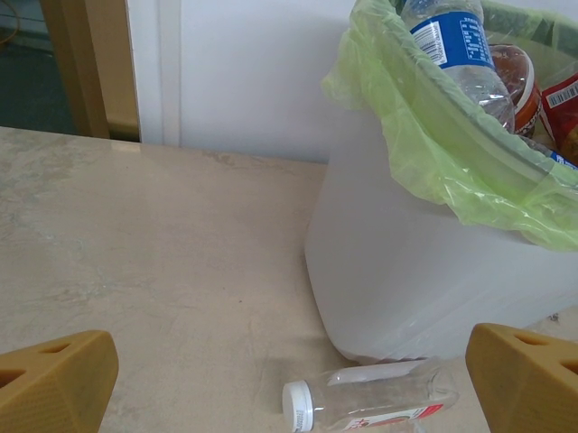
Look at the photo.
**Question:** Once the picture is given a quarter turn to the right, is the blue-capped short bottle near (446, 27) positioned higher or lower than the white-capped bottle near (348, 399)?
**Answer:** lower

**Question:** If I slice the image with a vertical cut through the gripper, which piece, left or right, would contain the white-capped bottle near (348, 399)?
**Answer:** right

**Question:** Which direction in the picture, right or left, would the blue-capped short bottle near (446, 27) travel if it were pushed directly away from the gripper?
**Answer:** right

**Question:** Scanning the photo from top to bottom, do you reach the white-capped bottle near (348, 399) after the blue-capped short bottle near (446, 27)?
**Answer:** yes

